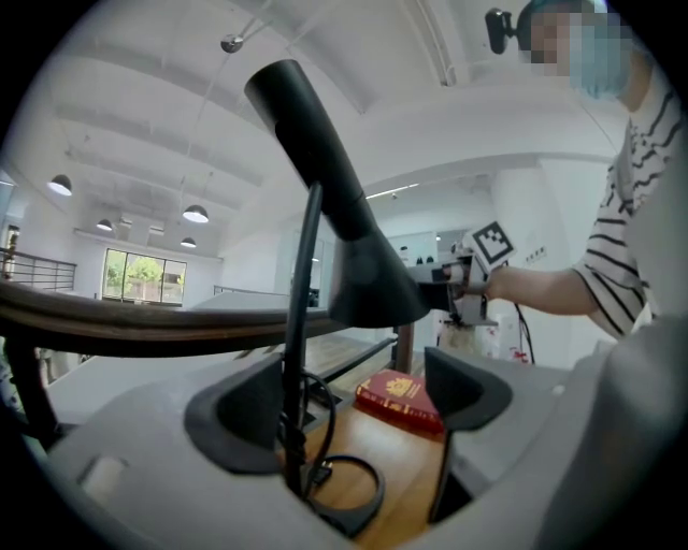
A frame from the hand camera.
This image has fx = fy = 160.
the point at <219, 300> camera depth (feet): 4.4
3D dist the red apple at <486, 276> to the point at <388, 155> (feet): not found
the point at <469, 255> ↔ the point at <298, 211> distance (feet): 7.9
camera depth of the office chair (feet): office chair not found
